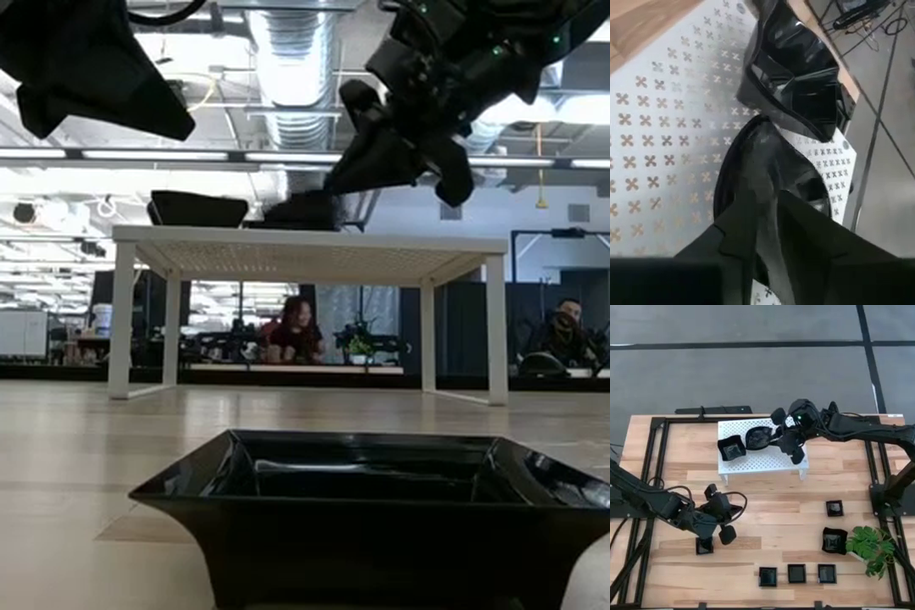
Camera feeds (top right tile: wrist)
Need the vertical delta between the gripper's pointing axis and the square plate at (795, 77) in gripper coordinates. (Unit: inches) Just the number. Use signs: + is down. -1.3
Is the square plate at (795, 77) leftward or rightward of the gripper? right
Approach-axis distance from fingertips to the square plate at (795, 77), please. (Unit: inches) Just the number. 6.1
